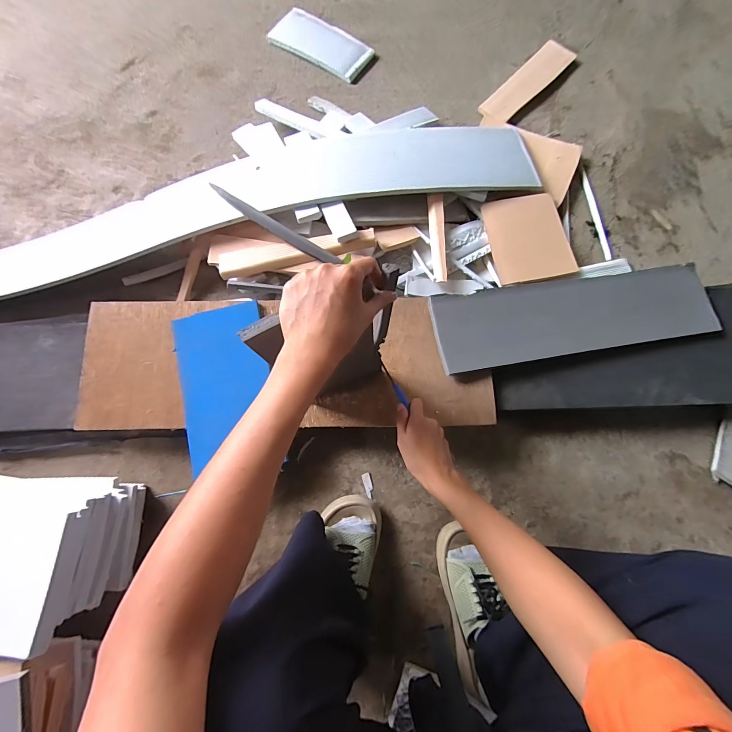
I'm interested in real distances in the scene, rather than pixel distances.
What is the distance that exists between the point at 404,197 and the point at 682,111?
28.04 inches

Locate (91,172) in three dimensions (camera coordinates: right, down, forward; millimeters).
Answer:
(-612, -431, 766)

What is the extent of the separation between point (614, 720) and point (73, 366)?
0.82m

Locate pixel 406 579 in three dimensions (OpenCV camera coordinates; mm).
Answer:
(67, 354, 569)

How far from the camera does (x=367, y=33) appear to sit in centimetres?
86.8

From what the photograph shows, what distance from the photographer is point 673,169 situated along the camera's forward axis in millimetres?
765

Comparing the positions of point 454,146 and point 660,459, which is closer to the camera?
point 660,459

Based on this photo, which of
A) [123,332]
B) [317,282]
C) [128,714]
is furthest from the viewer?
[123,332]

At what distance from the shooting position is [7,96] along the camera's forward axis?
807mm

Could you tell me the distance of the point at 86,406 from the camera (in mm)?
582

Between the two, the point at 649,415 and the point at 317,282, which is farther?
the point at 649,415

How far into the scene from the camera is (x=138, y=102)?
0.81 meters

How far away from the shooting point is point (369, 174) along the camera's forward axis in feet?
2.18

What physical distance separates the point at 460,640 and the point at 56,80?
1451 mm

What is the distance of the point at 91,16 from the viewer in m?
0.88

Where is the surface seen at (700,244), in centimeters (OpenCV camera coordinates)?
(71.3, -25.9, 73.1)

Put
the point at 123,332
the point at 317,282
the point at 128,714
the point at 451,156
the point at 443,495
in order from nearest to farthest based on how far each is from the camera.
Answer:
the point at 128,714 < the point at 317,282 < the point at 443,495 < the point at 123,332 < the point at 451,156

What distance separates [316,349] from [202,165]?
73.5 cm

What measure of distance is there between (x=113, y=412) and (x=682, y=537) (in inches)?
38.61

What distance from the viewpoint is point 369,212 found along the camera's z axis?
0.67 m

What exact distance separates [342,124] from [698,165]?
31.68 inches

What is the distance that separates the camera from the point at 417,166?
693 mm

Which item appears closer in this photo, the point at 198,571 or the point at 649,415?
the point at 198,571
